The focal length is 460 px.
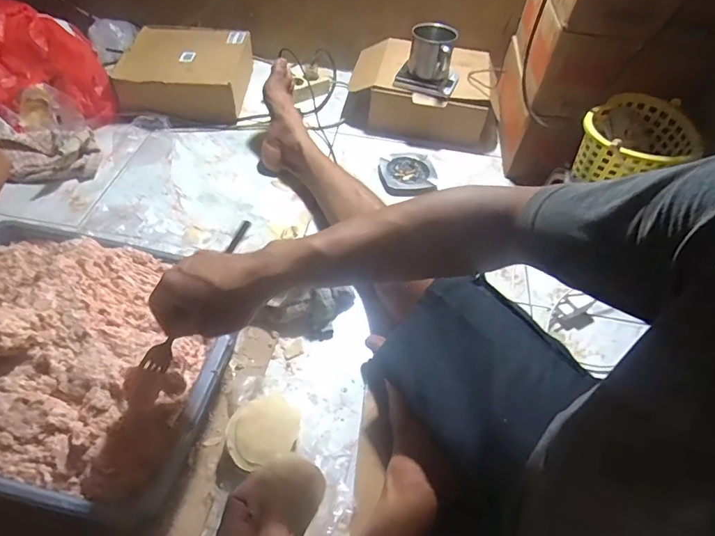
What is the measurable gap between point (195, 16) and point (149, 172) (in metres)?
0.54

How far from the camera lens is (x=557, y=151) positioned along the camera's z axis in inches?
35.72

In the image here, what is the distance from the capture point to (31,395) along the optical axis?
46.3cm

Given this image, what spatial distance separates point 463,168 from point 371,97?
10.08 inches

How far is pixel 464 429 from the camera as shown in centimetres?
52.1

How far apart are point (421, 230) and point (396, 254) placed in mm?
34

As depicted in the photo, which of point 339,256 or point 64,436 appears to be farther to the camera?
point 64,436

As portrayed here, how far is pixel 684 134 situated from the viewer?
2.482 ft

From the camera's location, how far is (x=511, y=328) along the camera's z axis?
57.9cm

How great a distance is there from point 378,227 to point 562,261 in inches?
5.79

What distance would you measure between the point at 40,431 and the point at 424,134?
34.49 inches

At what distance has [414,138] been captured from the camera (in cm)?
104.0

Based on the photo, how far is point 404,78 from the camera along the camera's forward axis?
3.119ft

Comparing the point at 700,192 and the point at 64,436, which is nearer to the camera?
the point at 700,192

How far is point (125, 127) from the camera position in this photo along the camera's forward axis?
0.96 metres

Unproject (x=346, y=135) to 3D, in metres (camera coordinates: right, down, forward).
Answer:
(-0.025, -0.301, 1.019)

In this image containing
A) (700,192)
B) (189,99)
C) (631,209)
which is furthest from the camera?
(189,99)

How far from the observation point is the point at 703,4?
0.70m

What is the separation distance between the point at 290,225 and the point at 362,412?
0.36 metres

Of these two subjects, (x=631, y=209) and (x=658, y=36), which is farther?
(x=658, y=36)

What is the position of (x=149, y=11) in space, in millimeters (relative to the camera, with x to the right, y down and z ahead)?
(-542, -669, 1139)

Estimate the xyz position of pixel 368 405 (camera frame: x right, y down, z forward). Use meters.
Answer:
(0.014, 0.188, 0.636)

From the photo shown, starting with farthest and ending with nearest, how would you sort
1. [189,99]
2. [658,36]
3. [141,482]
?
[189,99]
[658,36]
[141,482]
